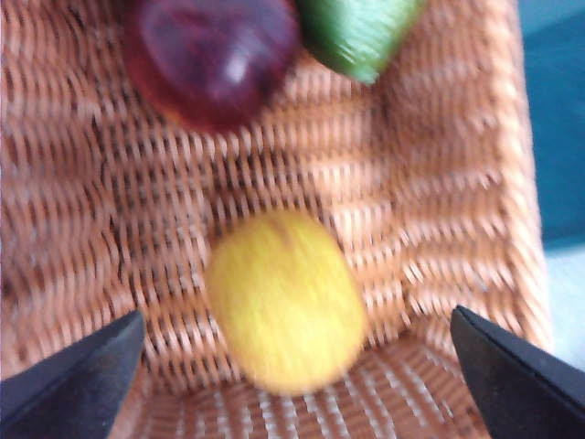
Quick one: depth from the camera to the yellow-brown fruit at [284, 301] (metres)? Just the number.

0.149

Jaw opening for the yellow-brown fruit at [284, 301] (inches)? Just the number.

2.1

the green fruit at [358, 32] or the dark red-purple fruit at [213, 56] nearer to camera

dark red-purple fruit

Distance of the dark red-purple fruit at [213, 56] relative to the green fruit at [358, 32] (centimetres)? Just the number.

5.5

